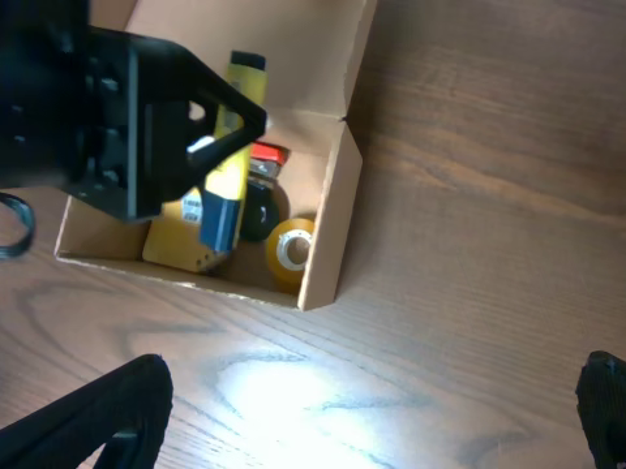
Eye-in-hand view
Which direction, right or left, in the camera's frame, would you tell someone to slide the gripper so it sits level with the yellow roll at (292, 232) side to side? left
Is nudging the yellow roll to the left in the camera frame the way to close the gap between it and the gripper? no
